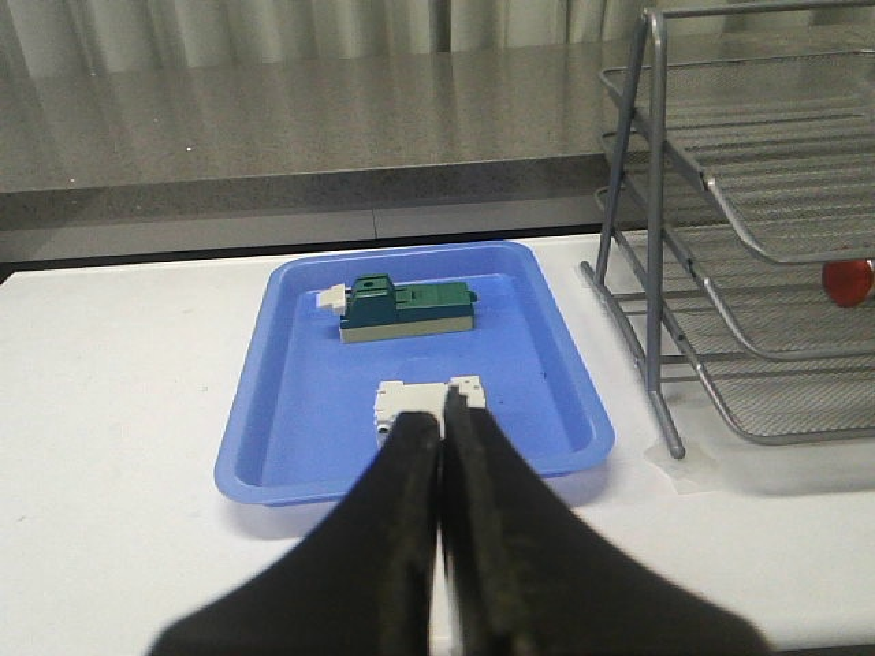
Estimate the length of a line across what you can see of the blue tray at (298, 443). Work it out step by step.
Actual size ≈ 25.5 cm
Edge pixels: (238, 387), (576, 350)
Apparent size = sqrt((576 - 238)^2 + (387 - 350)^2) = 340 px
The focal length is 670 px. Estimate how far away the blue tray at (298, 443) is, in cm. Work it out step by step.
Depth = focal length * actual size / apparent size = 670 * 25.5 / 340 = 50.2 cm
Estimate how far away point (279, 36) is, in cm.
107.4
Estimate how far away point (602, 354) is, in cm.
55.5
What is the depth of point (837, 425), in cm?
46.4
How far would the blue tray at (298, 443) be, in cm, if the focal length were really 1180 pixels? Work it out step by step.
Depth = focal length * actual size / apparent size = 1180 * 25.5 / 340 = 88.5 cm
